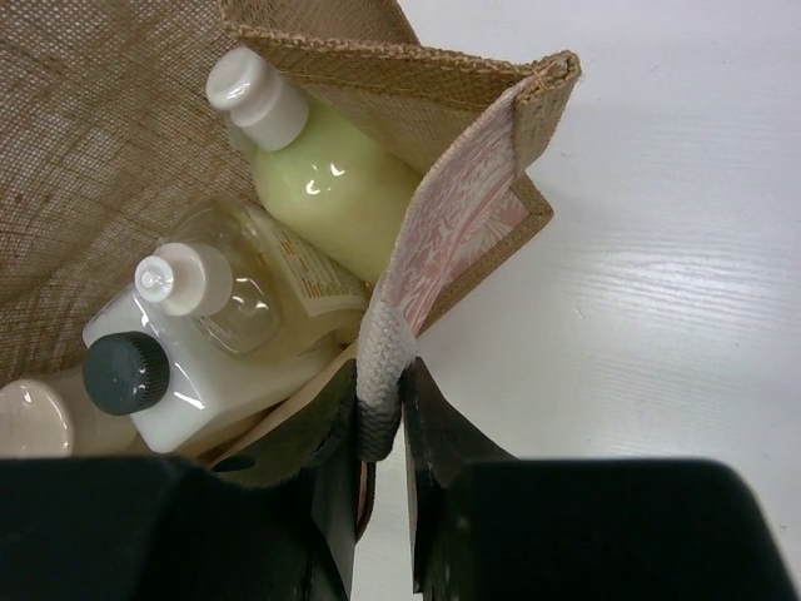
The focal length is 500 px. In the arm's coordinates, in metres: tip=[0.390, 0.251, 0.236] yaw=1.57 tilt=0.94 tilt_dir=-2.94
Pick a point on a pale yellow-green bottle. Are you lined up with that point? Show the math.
Pale yellow-green bottle: pixel (323, 178)
Going straight down, the gripper lands at: (476, 341)
Gap right in the image ~ -0.049 m
Gap up in the image ~ 0.080 m
Image right, in the arm's axes = (cos(yaw), sin(yaw)) = (cos(1.57), sin(1.57)) = (0.001, 1.000)
Image up, in the arm's axes = (-sin(yaw), cos(yaw)) = (-1.000, 0.001)
Move = gap right * image right + gap up * image up = -0.049 * (0.001, 1.000) + 0.080 * (-1.000, 0.001) = (-0.080, -0.049) m
Target = tip + move = (0.390, 0.251) + (-0.080, -0.049) = (0.310, 0.202) m
Distance to move = sqrt((-0.080)**2 + (-0.049)**2) = 0.094 m
Lined up (within 0.02 m)? 0.094 >= 0.02, so no
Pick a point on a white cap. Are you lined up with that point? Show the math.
White cap: pixel (245, 88)
Going straight down, the gripper lands at: (476, 341)
Gap right in the image ~ -0.065 m
Gap up in the image ~ 0.108 m
Image right, in the arm's axes = (cos(yaw), sin(yaw)) = (cos(1.57), sin(1.57)) = (0.001, 1.000)
Image up, in the arm's axes = (-sin(yaw), cos(yaw)) = (-1.000, 0.001)
Move = gap right * image right + gap up * image up = -0.065 * (0.001, 1.000) + 0.108 * (-1.000, 0.001) = (-0.108, -0.065) m
Target = tip + move = (0.390, 0.251) + (-0.108, -0.065) = (0.282, 0.186) m
Distance to move = sqrt((-0.108)**2 + (-0.065)**2) = 0.126 m
Lined up (within 0.02 m)? 0.126 >= 0.02, so no
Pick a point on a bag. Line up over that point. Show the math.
Bag: pixel (115, 143)
Going straight down, the gripper lands at: (476, 341)
Gap right in the image ~ -0.145 m
Gap up in the image ~ 0.100 m
Image right, in the arm's axes = (cos(yaw), sin(yaw)) = (cos(1.57), sin(1.57)) = (0.001, 1.000)
Image up, in the arm's axes = (-sin(yaw), cos(yaw)) = (-1.000, 0.001)
Move = gap right * image right + gap up * image up = -0.145 * (0.001, 1.000) + 0.100 * (-1.000, 0.001) = (-0.100, -0.145) m
Target = tip + move = (0.390, 0.251) + (-0.100, -0.145) = (0.290, 0.106) m
Distance to move = sqrt((-0.100)**2 + (-0.145)**2) = 0.176 m
Lined up before the move (within 0.02 m)? 0.176 >= 0.02, so no
